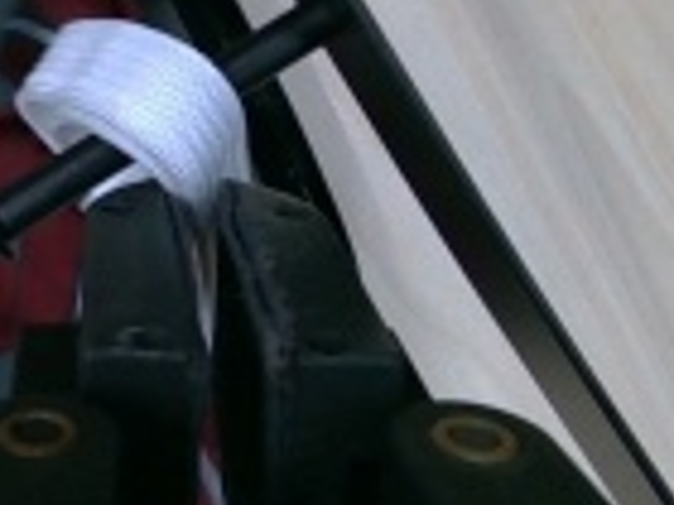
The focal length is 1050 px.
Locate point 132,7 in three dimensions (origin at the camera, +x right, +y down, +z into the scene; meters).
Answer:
(-0.054, -0.066, 0.273)

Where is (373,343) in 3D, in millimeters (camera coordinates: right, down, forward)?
(2, 6, 78)

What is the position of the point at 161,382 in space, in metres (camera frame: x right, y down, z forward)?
(-0.013, 0.009, 0.076)

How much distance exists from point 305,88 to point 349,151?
0.021 metres

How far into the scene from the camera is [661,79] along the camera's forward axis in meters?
0.310

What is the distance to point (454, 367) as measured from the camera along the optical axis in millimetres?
305

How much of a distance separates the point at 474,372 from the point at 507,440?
23.4 cm

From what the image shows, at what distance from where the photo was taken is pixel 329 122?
0.291m

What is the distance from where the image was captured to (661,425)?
319mm

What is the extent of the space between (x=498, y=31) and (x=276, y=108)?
0.071 meters

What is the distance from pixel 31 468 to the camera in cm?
6.4

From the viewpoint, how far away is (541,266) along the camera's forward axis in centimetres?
30.7

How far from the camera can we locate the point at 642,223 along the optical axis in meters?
0.313

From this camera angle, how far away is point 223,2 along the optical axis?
0.257 m

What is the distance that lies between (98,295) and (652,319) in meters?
0.255

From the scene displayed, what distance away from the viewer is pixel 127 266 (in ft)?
0.290
